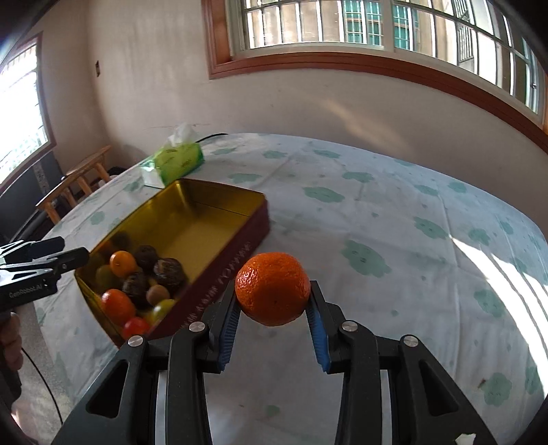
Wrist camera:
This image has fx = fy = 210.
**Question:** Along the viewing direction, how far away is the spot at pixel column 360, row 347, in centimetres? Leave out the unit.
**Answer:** 6

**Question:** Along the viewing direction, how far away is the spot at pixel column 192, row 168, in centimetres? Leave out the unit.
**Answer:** 45

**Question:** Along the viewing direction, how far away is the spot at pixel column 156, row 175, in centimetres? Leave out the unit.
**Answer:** 39

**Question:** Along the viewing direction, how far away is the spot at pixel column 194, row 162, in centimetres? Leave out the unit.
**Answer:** 44

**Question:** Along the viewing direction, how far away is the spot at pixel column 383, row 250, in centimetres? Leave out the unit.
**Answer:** 24

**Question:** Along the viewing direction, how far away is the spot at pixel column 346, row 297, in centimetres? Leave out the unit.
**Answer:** 20

